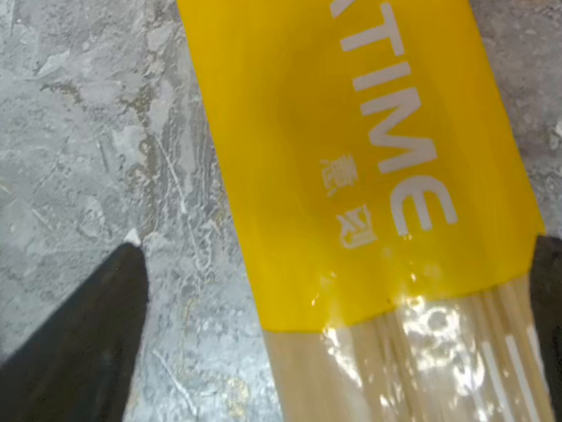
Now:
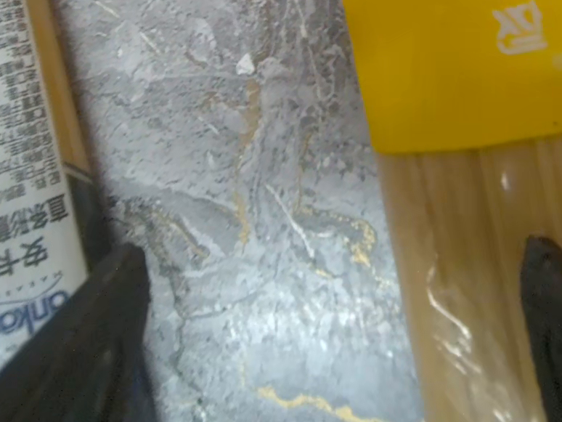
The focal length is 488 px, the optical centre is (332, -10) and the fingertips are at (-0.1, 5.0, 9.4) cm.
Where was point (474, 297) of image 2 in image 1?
out of view
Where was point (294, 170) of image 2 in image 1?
[178, 335]
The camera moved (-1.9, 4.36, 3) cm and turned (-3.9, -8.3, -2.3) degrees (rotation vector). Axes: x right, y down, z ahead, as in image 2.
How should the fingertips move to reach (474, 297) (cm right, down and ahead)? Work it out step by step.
Same point in image 1: out of view, so can't triangulate
Estimated depth ≈ 10.4 cm
Right of the camera ≈ 3.1 cm
Down from the camera ≈ 6.1 cm
From the fingertips = (right, down, depth) − fingertips = (3.1, 6.1, 10.4) − (-0.1, 5.0, 9.4) = (3.2, 1.1, 1.0) cm
Between the fingers? maybe
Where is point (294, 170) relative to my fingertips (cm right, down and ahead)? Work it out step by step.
Same point in image 1: (178, 335)
Lens distortion: small, but non-square pixels can throw off triangulation
Estimated depth ≈ 14.1 cm
Right of the camera ≈ -1.1 cm
Down from the camera ≈ 4.9 cm
From the fingertips = (right, down, depth) − fingertips = (-1.1, 4.9, 14.1) − (-0.1, 5.0, 9.4) = (-1.0, -0.1, 4.7) cm
Between the fingers? no
